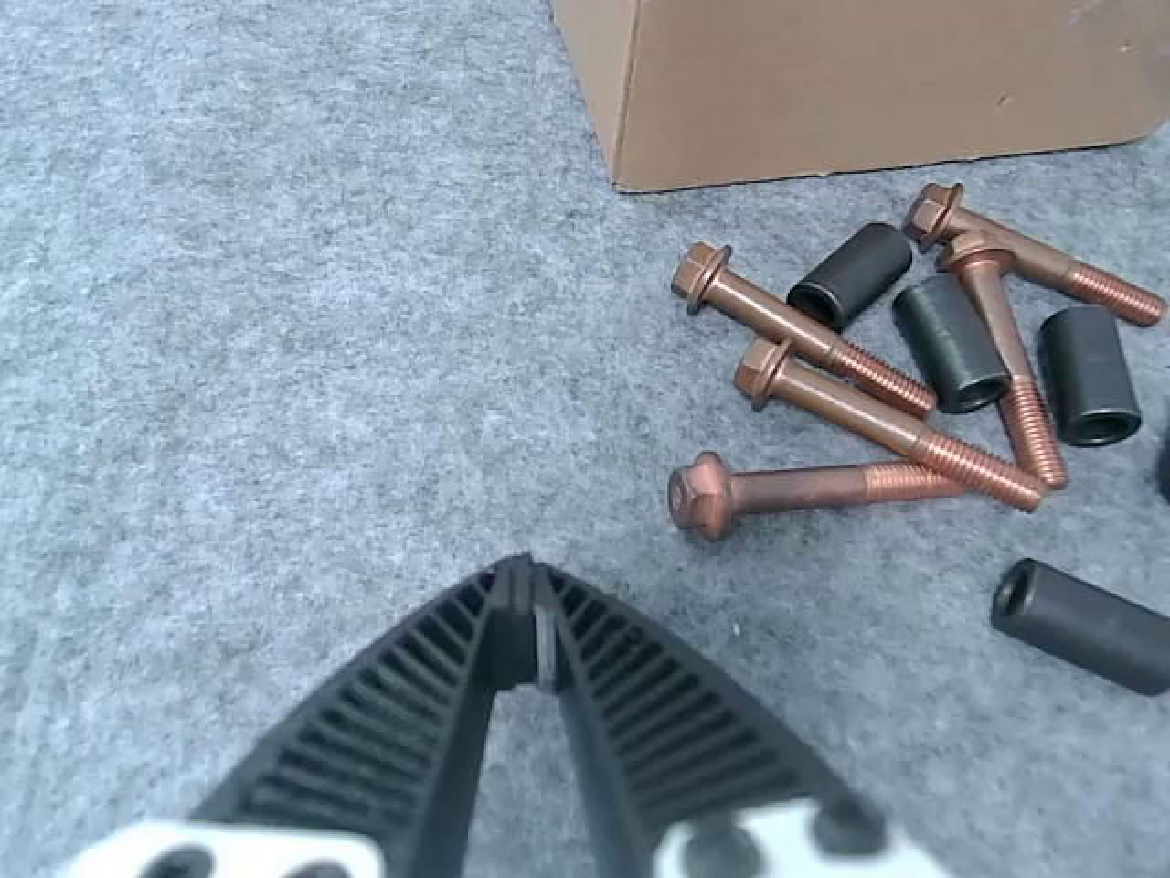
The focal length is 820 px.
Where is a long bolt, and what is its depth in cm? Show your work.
Pixel: (770, 370)
Endpoints: (744, 359), (1003, 502)
Span in pixels = √((1003 − 744)² + (502 − 359)²) = 296 px
Actual span ≈ 7.0 cm
Distance from the camera = focal length × actual span / span in pixels = 820 × 7.0 / 296 = 19.4 cm
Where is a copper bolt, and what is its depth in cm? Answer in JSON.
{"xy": [704, 278], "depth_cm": 22.0}
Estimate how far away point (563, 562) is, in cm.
18.9
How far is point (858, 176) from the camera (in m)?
0.262
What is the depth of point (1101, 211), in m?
0.262
